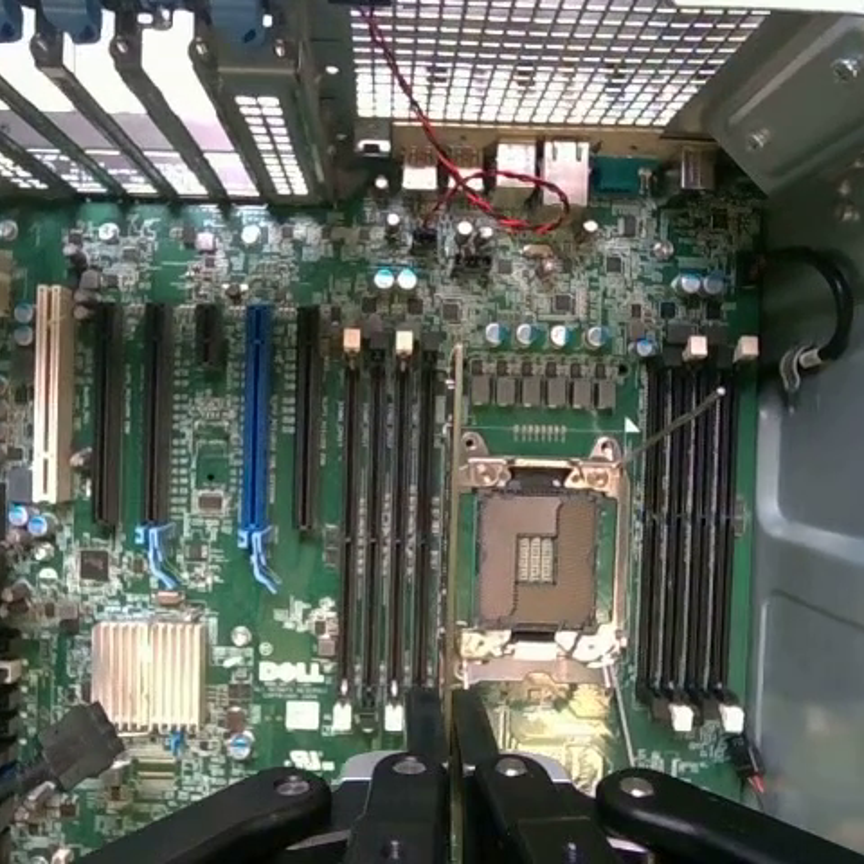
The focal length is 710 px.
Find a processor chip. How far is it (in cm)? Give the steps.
Position in the image: (535, 539)
Endpoints: (535, 629), (538, 496)
Size in pixels = sqrt((538 - 535)^2 + (629 - 496)^2) = 133 px
True size ≈ 5.5 cm
Depth = focal length * true size / size in pixels = 710 * 5.5 / 133 = 29.4 cm
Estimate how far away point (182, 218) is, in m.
0.294
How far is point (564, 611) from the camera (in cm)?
29.5
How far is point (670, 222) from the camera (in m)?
0.294
